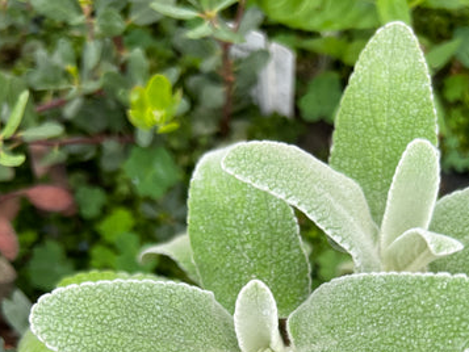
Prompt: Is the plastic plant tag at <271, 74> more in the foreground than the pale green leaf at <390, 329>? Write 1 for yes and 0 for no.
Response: 0

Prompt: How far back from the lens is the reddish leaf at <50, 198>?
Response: approximately 52.4 cm

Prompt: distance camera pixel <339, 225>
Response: approximately 38.3 cm

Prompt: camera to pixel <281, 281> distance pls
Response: approximately 41.8 cm

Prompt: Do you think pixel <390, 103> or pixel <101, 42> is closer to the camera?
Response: pixel <390, 103>

